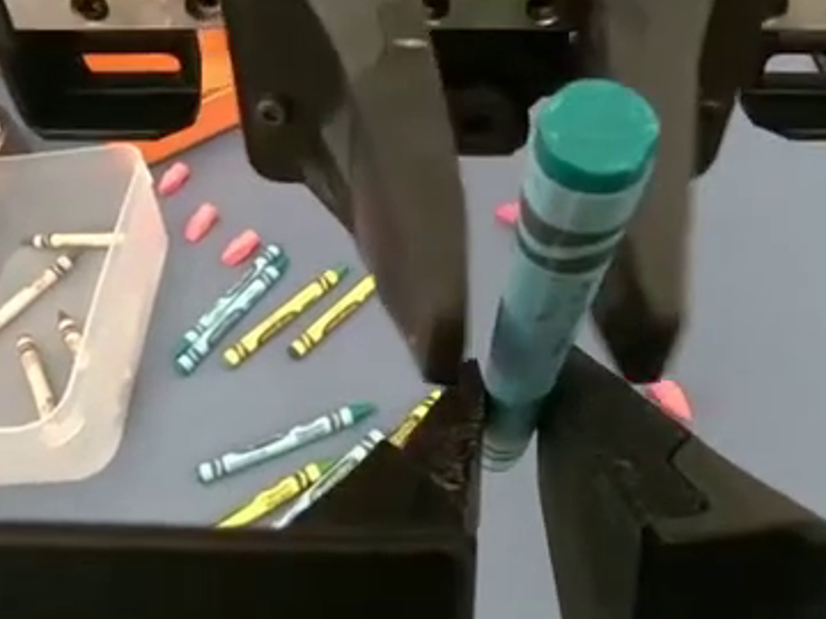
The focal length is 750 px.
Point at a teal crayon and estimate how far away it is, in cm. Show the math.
Location: (237, 301)
Edges: (177, 367), (283, 252)
Span in the image = √((283 − 177)² + (367 − 252)²) = 156 px
Actual span ≈ 9.0 cm
Depth = focal length × actual span / span in the image = 750 × 9.0 / 156 = 43.3 cm
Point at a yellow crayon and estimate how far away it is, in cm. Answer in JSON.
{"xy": [329, 278], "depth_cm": 42.4}
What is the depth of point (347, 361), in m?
0.40
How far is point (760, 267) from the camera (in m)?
0.41
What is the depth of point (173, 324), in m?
0.42
